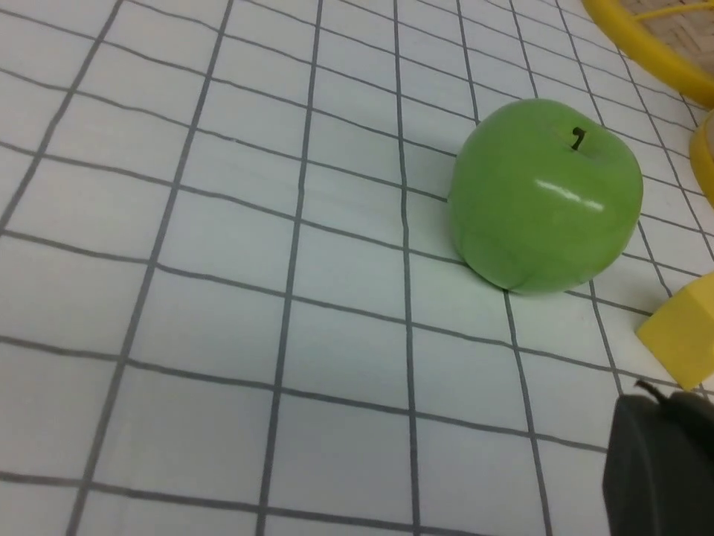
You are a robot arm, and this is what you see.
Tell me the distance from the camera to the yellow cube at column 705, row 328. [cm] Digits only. 27.2
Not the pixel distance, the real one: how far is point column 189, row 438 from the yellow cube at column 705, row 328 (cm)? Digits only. 20.8
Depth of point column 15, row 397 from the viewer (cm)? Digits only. 18.7
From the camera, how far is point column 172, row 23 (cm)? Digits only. 32.4
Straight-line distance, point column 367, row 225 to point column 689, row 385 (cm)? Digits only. 15.6
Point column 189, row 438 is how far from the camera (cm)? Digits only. 19.5
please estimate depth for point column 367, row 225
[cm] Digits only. 28.1
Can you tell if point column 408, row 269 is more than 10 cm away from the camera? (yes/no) Yes.
